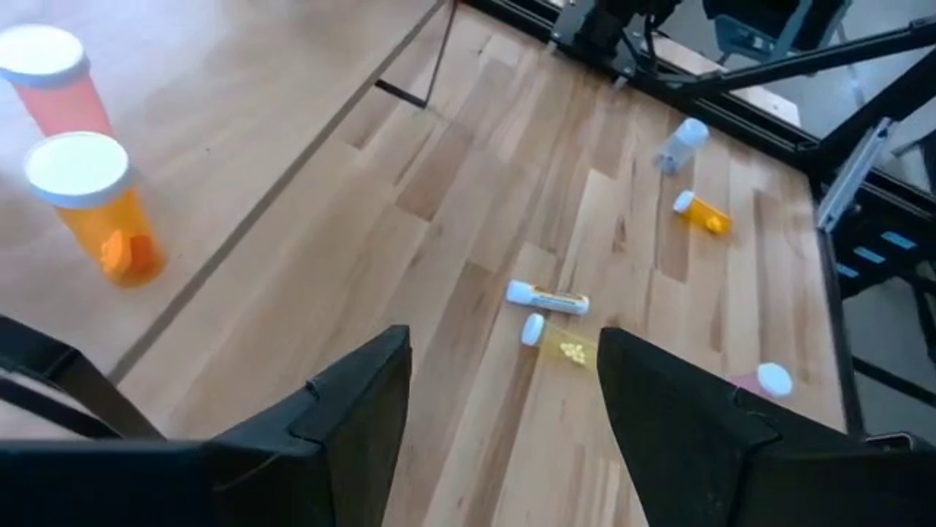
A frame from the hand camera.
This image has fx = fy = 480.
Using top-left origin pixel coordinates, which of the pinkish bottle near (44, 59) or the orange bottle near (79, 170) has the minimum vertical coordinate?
the pinkish bottle
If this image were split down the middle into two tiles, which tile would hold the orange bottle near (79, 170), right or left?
left
